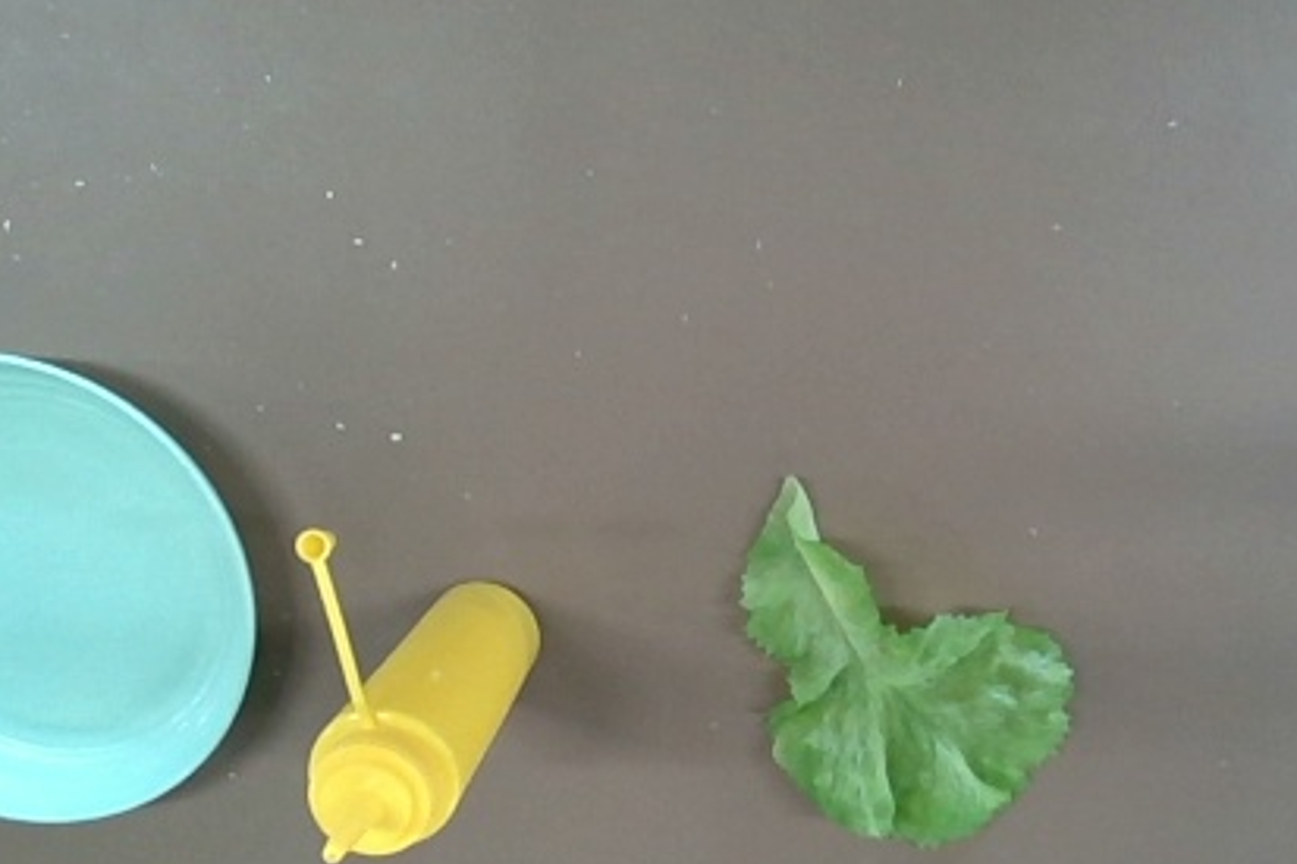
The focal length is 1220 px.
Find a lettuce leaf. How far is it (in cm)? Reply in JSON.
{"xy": [899, 692], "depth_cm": 50.3}
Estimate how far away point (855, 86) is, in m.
0.451
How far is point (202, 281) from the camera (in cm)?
47.5
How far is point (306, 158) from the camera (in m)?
0.461
